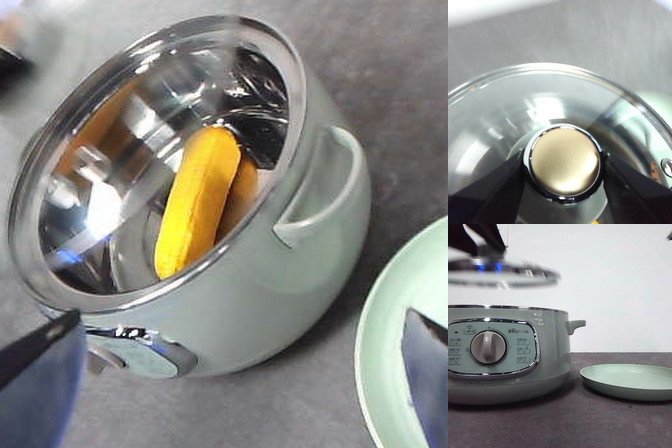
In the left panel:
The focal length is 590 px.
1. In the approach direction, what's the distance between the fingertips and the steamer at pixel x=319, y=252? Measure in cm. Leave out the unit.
20.8
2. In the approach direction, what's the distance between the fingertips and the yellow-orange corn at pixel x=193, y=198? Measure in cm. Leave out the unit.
27.4
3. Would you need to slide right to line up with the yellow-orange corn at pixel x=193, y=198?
No.
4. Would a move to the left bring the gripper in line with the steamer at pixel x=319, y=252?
No.
